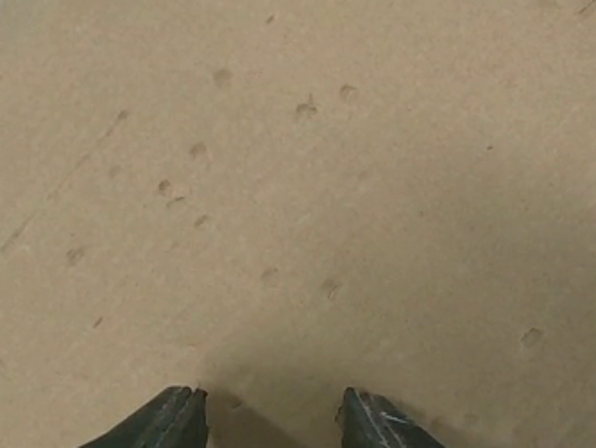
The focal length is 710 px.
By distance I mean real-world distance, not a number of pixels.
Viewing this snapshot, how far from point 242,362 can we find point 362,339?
2.7 centimetres

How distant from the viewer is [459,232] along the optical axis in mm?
149

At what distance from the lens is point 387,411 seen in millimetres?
130

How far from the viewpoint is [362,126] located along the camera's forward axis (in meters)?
0.151

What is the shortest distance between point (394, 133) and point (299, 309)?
0.043 meters

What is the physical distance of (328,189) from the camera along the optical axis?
15.3 cm

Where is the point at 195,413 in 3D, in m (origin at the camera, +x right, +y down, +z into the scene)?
(-0.020, 0.036, 0.136)

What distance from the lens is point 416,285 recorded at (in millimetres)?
151

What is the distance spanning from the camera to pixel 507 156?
0.146 m

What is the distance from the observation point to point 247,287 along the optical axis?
0.156 meters

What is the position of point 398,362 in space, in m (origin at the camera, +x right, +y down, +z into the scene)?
(0.021, 0.030, 0.153)

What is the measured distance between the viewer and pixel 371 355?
15.4cm

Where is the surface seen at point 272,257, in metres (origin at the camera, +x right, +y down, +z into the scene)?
(-0.006, 0.007, 0.155)

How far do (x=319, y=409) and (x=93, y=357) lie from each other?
0.176 ft

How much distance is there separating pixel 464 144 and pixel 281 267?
47 millimetres

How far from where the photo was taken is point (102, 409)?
0.168 metres

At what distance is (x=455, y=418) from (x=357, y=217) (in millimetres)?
47

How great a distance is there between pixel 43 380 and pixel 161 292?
39mm
